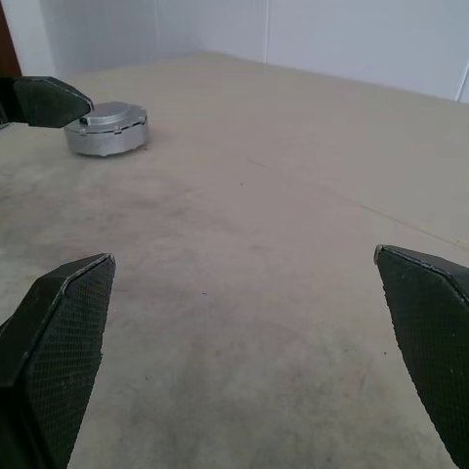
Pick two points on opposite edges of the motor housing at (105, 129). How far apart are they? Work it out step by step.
Physical size ~ 7.8 cm
Opposite edges: (66, 136), (147, 122)
Size in the image = sqrt((147 - 66)**2 + (136 - 122)**2) = 82 px
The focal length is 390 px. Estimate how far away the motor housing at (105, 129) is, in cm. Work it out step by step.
Depth = focal length * physical size / size in the image = 390 * 7.8 / 82 = 37.1 cm
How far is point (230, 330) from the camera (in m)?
0.198
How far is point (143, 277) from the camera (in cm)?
23.2
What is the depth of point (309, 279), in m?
0.228
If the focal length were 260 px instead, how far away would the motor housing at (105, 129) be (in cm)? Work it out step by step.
Depth = focal length * physical size / size in the image = 260 * 7.8 / 82 = 24.7 cm
